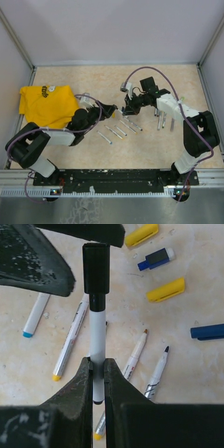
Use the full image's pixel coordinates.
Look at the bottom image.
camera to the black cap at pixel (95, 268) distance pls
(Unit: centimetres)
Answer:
11.1 cm
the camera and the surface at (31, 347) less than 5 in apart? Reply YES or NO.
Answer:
NO
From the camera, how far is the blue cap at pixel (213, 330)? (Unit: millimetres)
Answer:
226 mm
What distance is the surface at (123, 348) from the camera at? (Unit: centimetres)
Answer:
26.0 cm
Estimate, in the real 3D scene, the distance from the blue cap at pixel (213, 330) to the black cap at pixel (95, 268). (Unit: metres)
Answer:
0.160 m
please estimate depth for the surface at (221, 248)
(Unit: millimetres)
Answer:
237 mm
